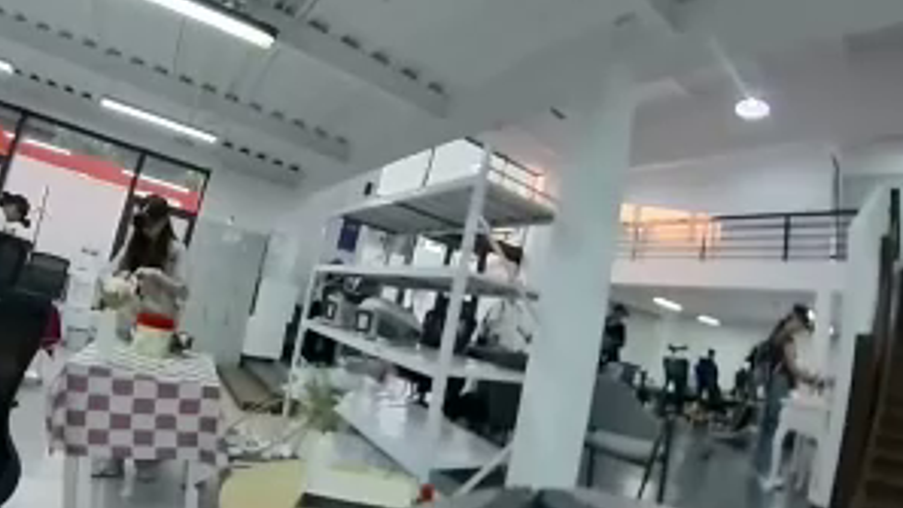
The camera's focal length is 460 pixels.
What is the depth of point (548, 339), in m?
2.046
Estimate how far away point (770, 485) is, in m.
3.161
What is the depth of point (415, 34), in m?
2.678
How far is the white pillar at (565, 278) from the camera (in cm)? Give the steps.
True size ~ 35.5 cm
Endpoints: (533, 273), (608, 286)
Size in the image = sqrt((608 - 533)**2 + (286 - 273)**2) = 76 px
Distance from the camera = focal length * true size / size in the image = 460 * 35.5 / 76 = 214.9 cm
